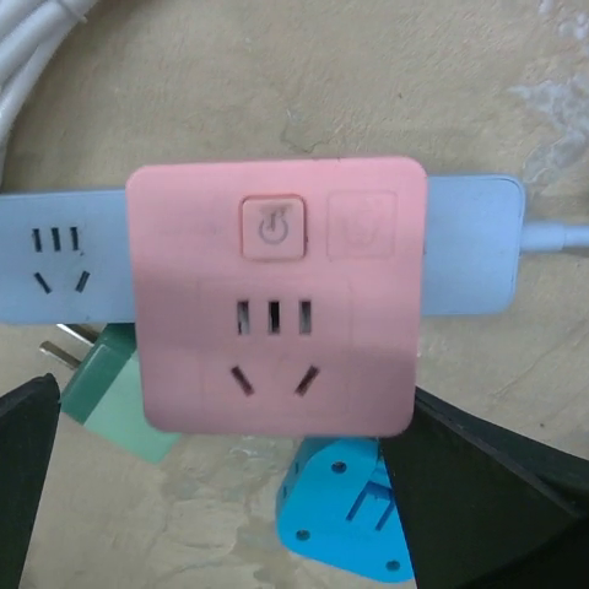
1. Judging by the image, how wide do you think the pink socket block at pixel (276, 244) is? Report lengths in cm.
6 cm
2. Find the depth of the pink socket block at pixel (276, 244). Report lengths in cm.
10 cm
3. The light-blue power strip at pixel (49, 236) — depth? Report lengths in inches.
7 in
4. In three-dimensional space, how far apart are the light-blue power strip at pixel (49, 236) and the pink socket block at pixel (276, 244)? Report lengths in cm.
9 cm
